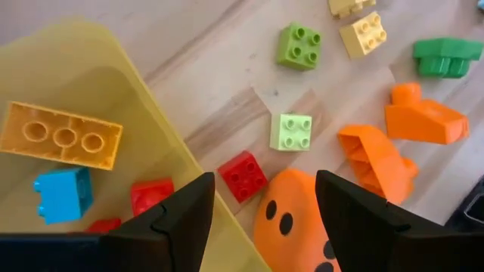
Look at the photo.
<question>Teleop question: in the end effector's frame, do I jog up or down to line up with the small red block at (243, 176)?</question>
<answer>In the gripper frame, pointing straight at the small red block at (243, 176) requires the gripper to move down.</answer>
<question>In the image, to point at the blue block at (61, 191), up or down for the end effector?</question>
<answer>In the gripper's camera frame, the direction toward the blue block at (61, 191) is down.</answer>
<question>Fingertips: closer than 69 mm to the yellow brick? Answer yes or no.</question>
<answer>No</answer>
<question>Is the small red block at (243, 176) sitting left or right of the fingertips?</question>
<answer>The small red block at (243, 176) lies to the gripper's left.</answer>
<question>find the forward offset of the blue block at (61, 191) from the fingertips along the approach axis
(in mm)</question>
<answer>The along-axis distance from the fingertips to the blue block at (61, 191) works out to 36 mm.</answer>
